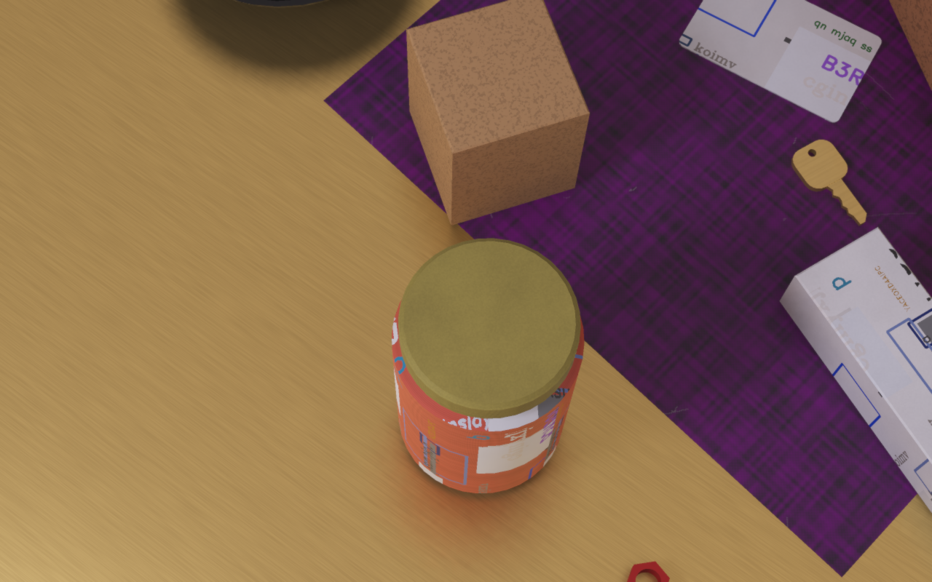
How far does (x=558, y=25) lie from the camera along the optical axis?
2.424 ft

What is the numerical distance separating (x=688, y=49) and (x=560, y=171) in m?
0.10

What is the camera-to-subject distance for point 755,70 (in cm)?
73.1

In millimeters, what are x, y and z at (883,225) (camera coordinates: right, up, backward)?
(195, 30, -704)

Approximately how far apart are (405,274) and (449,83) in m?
0.10

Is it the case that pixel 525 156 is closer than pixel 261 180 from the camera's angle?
Yes

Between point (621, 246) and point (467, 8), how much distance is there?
14.5cm

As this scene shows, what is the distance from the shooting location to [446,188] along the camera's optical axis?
67.6 cm

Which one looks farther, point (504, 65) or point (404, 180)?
point (404, 180)

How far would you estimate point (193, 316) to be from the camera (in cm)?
68.3

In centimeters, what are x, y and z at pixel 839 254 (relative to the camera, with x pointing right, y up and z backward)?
(16.4, 1.6, -66.2)

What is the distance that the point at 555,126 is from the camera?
0.64m

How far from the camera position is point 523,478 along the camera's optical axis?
643mm

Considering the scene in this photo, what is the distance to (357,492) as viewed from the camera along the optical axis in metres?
0.66

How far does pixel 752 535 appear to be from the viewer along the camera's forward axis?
2.138 ft

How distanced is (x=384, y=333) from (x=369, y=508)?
0.263ft

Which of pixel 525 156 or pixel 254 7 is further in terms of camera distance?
pixel 254 7
